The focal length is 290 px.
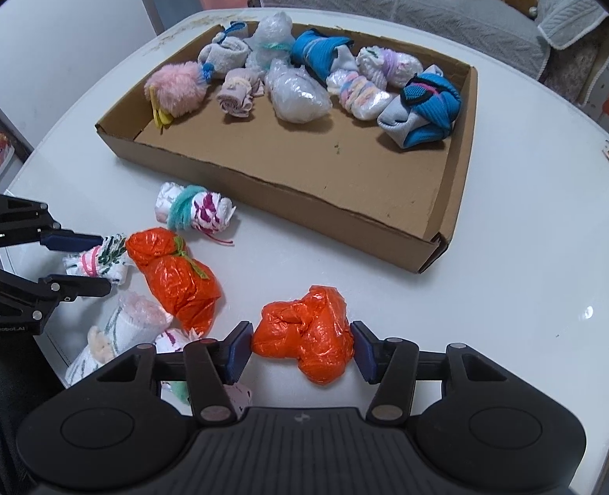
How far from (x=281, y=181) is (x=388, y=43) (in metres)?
0.199

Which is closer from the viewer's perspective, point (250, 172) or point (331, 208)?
point (331, 208)

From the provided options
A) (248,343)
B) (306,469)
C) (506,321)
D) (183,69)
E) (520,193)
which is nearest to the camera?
(306,469)

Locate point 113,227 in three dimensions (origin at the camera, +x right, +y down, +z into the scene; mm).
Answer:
(-168, -20, 214)

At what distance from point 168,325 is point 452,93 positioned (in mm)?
270

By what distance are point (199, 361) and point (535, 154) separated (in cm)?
32.8

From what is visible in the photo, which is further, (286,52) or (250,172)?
(286,52)

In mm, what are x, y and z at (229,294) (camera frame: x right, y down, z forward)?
(-48, 30, 180)

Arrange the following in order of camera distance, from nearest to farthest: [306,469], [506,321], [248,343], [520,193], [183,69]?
[306,469] < [248,343] < [506,321] < [520,193] < [183,69]

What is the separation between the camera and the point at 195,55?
0.274 meters

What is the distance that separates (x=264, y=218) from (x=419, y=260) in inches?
4.27

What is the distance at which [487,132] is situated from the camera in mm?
227

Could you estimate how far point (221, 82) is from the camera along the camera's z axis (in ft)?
0.929

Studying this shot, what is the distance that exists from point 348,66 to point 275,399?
0.900ft

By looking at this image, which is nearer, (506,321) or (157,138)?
(506,321)

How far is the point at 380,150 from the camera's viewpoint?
0.216 metres

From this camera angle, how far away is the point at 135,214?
21.7 cm

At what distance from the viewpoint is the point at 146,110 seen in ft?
0.832

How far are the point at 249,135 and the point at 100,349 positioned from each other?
20.2 cm

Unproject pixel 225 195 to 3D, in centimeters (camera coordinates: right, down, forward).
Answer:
(-6.0, -4.0, 21.1)

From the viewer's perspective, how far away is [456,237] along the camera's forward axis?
0.183 m

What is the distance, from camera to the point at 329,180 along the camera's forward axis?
0.679 ft

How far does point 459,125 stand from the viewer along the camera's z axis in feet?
0.607
